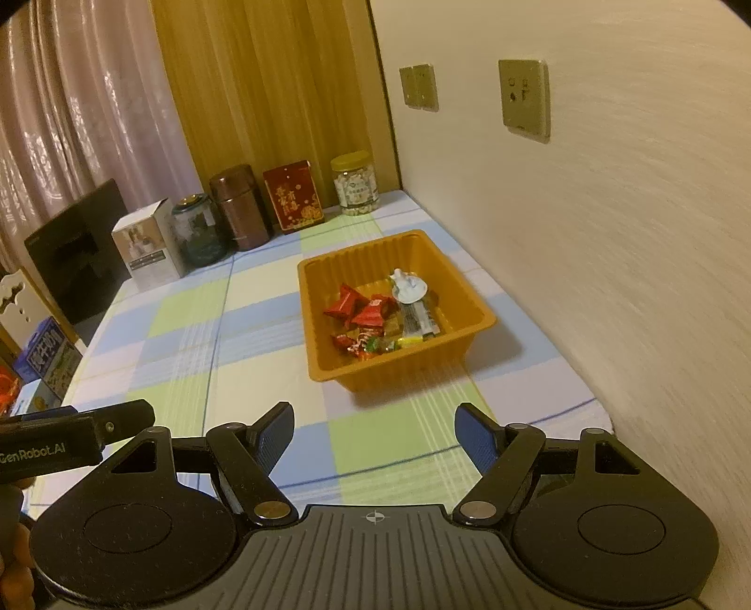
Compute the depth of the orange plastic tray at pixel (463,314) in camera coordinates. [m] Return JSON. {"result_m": 0.435}
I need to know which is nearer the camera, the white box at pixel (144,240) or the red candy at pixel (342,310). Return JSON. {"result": "red candy"}
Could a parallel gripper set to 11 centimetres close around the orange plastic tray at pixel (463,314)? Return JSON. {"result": false}
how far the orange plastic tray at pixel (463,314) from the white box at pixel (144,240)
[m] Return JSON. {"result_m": 0.719}
